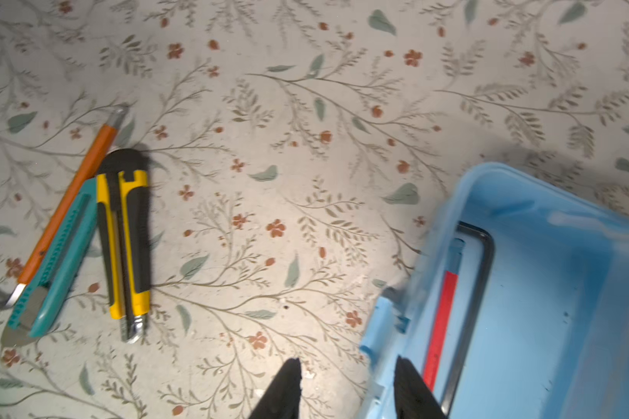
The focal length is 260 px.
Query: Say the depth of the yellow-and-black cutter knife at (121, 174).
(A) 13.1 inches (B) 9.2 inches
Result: (B) 9.2 inches
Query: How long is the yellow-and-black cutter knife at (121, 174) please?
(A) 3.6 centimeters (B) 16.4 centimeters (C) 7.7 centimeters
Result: (B) 16.4 centimeters
